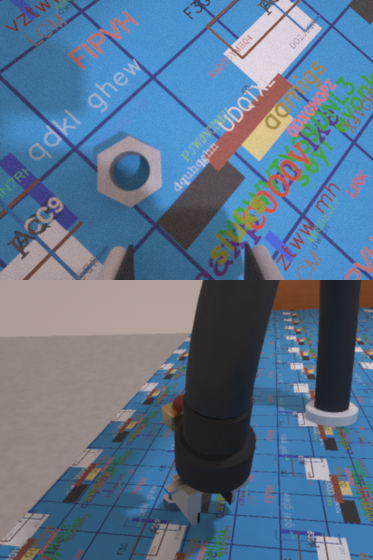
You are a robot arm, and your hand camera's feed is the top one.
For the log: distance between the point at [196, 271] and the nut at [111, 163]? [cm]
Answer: 6.2
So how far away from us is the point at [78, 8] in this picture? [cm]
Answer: 12.1
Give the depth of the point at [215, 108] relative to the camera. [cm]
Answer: 12.0
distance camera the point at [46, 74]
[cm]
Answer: 11.1
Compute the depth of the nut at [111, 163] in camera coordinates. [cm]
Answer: 9.5
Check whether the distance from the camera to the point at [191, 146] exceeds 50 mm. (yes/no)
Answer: Yes
